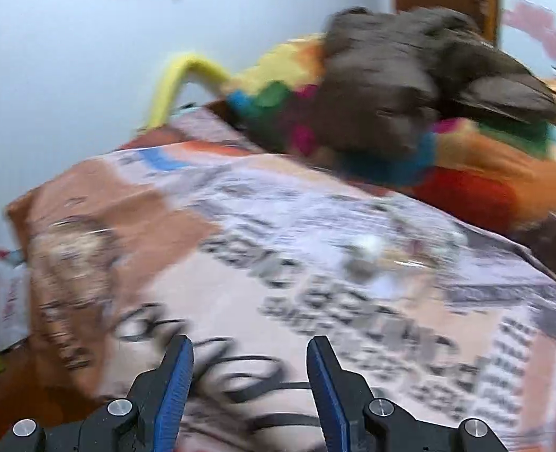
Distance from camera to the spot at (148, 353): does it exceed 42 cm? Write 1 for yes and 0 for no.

0

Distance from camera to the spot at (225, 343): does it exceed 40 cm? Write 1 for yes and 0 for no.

0

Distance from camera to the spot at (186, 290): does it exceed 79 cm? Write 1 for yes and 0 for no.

0

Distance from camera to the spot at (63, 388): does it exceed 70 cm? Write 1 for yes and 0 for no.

0

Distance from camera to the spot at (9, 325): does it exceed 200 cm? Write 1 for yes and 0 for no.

0

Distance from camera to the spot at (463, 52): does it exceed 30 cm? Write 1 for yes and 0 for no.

1

